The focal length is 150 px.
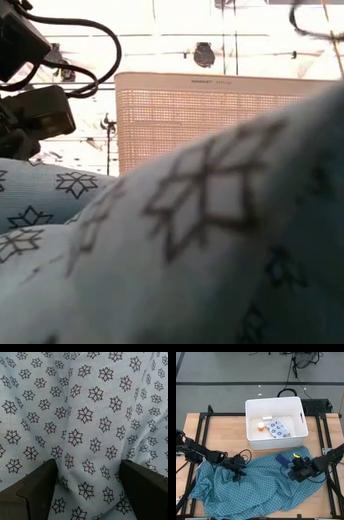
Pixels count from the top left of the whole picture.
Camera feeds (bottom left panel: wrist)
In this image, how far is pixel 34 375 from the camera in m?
0.12

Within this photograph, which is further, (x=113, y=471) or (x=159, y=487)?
(x=113, y=471)

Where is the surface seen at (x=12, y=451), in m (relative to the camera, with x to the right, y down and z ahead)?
(-0.049, 0.011, 0.100)

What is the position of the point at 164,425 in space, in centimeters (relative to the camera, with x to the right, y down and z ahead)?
(6.9, -0.9, 13.5)

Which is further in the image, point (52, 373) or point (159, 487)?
point (52, 373)

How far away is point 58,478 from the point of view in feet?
0.33

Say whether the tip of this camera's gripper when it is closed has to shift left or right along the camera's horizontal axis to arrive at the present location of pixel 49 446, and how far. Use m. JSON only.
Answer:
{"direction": "left", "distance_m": 0.028}

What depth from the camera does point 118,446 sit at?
0.345 ft

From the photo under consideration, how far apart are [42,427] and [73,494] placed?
5.6cm

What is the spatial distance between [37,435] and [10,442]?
0.067ft

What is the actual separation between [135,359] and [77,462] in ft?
0.26

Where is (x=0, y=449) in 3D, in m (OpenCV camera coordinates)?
(-0.057, 0.009, 0.098)

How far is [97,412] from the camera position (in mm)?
102

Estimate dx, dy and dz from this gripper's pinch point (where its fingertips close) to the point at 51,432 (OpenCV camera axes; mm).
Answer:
(-27, -23, 7)

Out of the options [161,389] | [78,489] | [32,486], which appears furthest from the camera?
[161,389]

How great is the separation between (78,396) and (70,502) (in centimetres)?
6.9

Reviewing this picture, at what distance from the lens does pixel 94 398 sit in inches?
4.00

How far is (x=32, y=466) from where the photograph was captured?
0.10 m

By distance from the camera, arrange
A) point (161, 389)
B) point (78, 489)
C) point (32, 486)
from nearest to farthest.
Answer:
point (32, 486)
point (78, 489)
point (161, 389)

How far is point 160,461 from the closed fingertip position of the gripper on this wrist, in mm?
56

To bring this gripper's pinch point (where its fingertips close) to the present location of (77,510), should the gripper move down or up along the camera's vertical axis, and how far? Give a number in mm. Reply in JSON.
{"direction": "down", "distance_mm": 26}

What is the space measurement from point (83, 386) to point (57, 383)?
1.34 inches

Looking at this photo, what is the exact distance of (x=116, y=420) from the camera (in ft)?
0.34

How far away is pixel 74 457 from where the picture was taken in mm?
97

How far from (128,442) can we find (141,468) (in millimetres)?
34

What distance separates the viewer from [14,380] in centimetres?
11.9

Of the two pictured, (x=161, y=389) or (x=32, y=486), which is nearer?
(x=32, y=486)
